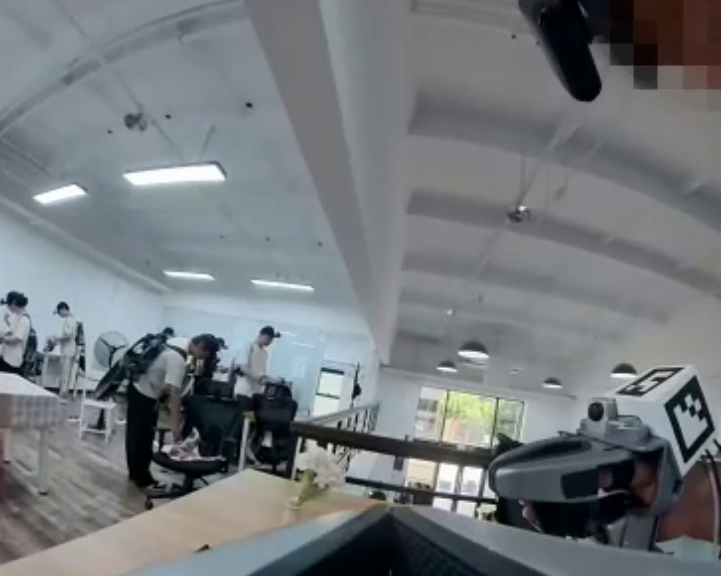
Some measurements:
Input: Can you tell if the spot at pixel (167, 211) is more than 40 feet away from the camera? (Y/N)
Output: N.
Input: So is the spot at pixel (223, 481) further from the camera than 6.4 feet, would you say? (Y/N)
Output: N.
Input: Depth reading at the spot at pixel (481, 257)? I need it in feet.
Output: Close to 15.1 feet.
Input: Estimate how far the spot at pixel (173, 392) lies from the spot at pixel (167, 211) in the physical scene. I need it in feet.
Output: Just about 12.3 feet.
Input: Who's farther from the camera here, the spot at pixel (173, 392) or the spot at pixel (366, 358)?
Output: The spot at pixel (366, 358) is the more distant one.
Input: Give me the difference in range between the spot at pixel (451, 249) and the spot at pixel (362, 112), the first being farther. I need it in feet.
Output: Around 10.9 feet, I think.
